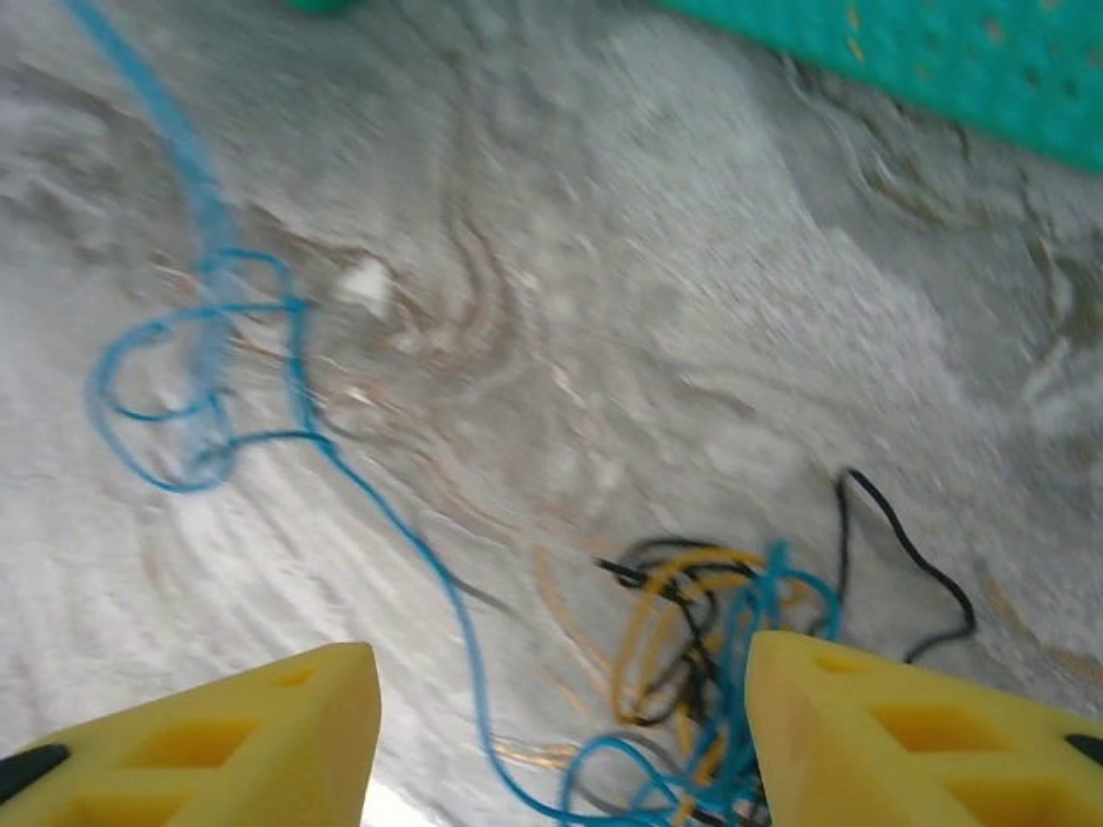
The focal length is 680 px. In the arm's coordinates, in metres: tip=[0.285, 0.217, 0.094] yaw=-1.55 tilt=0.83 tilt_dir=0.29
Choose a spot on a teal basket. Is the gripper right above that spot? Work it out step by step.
Teal basket: pixel (1009, 68)
Going straight down, the gripper lands at: (650, 662)
Error right in the picture ~ 0.091 m
Error up in the picture ~ 0.117 m
Picture right, in the arm's axes = (cos(yaw), sin(yaw)) = (cos(-1.55), sin(-1.55)) = (0.021, -1.000)
Picture up, in the arm's axes = (-sin(yaw), cos(yaw)) = (1.000, 0.021)
Move = error right * picture right + error up * picture up = 0.091 * (0.021, -1.000) + 0.117 * (1.000, 0.021) = (0.119, -0.089) m
Goal = tip + move = (0.285, 0.217) + (0.119, -0.089) = (0.404, 0.128) m
Length of the move = sqrt(0.119**2 + (-0.089)**2) = 0.149 m
Lined up (within 0.02 m)? 0.149 >= 0.02, so no
